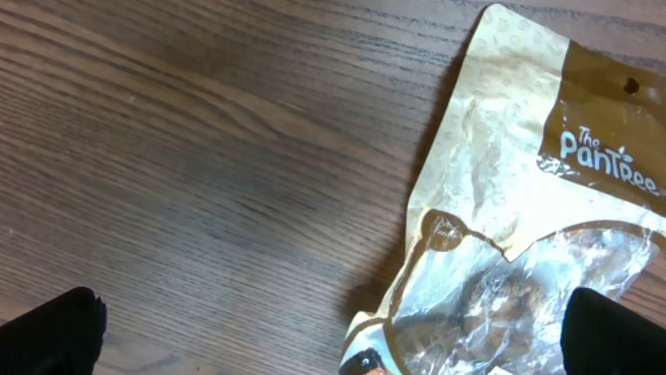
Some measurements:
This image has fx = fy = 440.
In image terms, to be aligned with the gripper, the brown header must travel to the left.
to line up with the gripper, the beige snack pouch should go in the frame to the left.
